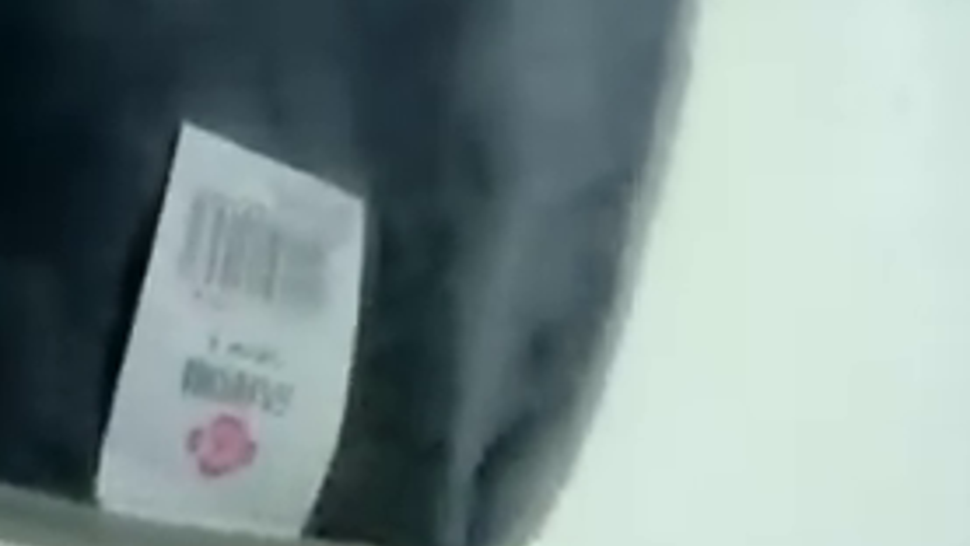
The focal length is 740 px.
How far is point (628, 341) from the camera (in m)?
0.15
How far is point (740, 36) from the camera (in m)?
0.18
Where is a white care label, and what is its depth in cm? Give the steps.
Pixel: (239, 330)
Opposite edges: (198, 527), (288, 167)
Span in pixels = sqrt((288 - 198)**2 + (527 - 167)**2) = 371 px
True span ~ 5.4 cm
Distance = focal length * true span / span in pixels = 740 * 5.4 / 371 = 10.8 cm
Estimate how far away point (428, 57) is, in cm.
12.2
